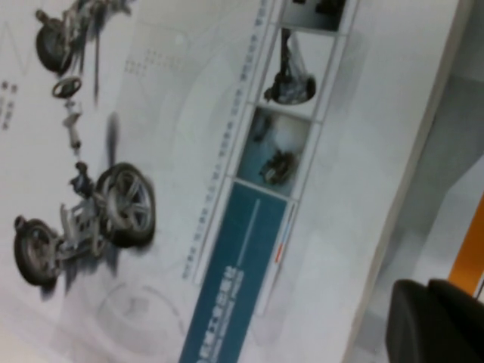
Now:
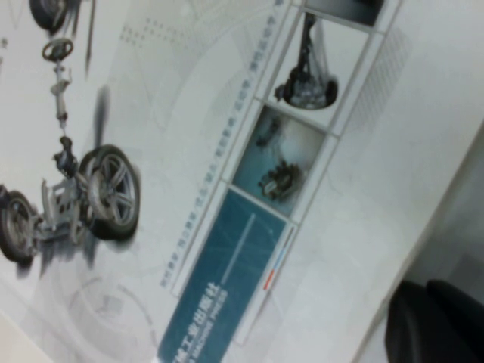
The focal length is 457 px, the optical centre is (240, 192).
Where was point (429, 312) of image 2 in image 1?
on the gripper
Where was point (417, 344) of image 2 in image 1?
on the gripper
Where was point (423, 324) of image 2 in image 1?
on the gripper
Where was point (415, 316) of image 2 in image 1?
on the gripper
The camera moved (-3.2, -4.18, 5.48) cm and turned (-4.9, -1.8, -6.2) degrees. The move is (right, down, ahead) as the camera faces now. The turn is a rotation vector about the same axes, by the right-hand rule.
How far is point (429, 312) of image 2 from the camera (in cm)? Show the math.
In image 1: it moves with the camera, so can't triangulate
Depth ≈ 9.6 cm
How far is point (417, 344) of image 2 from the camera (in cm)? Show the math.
In image 1: it moves with the camera, so can't triangulate
Depth ≈ 8.7 cm
